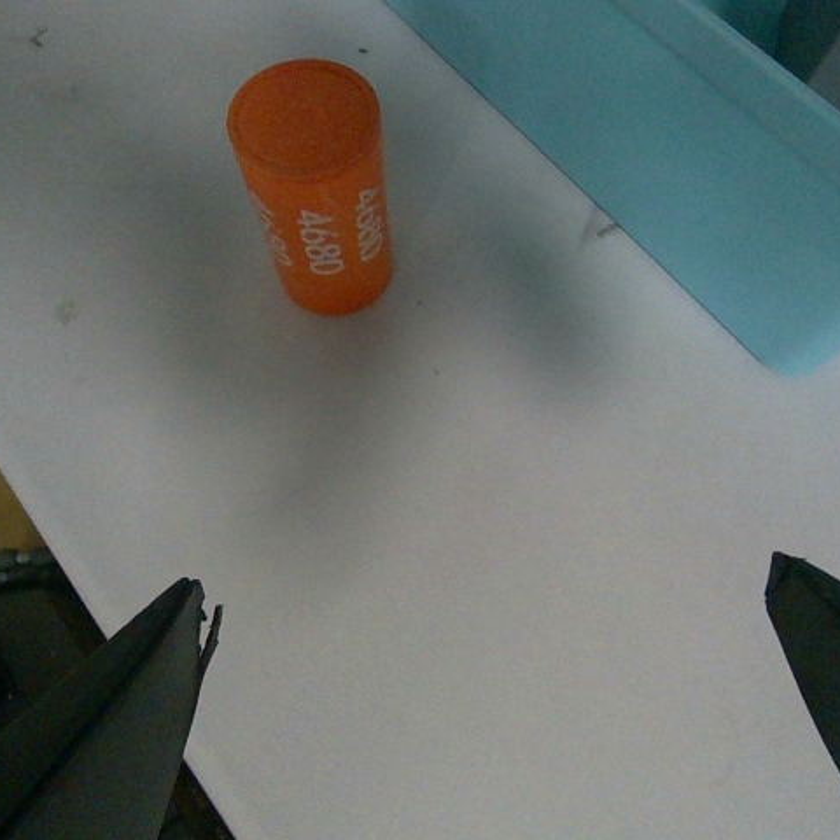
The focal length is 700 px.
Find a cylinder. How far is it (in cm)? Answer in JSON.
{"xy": [315, 184], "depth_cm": 20.1}
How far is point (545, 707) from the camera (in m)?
0.222
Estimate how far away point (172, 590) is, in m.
0.094
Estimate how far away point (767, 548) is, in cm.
23.8
